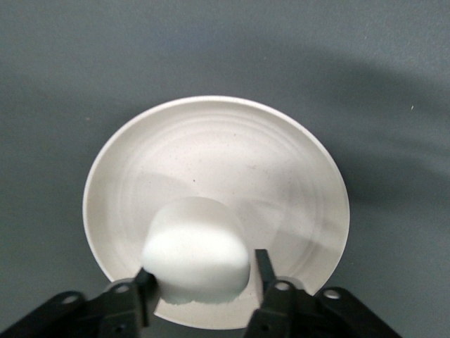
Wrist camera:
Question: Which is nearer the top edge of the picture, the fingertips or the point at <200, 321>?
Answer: the fingertips

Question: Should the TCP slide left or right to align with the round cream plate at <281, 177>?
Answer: right

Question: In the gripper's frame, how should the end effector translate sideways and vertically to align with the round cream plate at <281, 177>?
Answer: 2.1 inches to the right, then 2.1 inches up

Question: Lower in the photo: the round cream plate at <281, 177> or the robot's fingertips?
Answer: the robot's fingertips

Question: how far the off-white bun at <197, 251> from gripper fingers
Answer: about 1.6 inches

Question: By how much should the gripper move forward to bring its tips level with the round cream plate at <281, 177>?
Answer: about 2.2 inches

